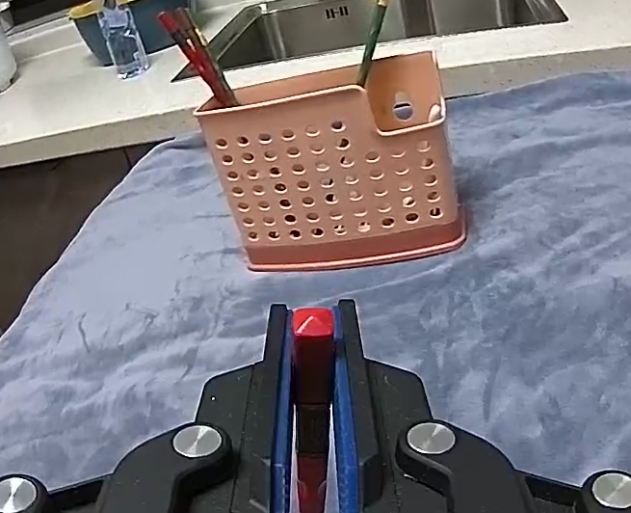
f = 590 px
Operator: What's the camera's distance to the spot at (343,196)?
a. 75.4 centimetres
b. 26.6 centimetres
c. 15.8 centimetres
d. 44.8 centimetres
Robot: d
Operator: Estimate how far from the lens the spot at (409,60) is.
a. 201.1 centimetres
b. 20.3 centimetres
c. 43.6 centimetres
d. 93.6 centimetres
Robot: c
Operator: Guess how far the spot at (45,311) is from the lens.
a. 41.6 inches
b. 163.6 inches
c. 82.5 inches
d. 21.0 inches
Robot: d
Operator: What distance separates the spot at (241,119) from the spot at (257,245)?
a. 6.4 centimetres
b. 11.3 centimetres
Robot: b
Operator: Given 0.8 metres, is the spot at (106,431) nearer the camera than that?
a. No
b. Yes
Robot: b
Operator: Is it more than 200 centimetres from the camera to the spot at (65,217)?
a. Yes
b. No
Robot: b
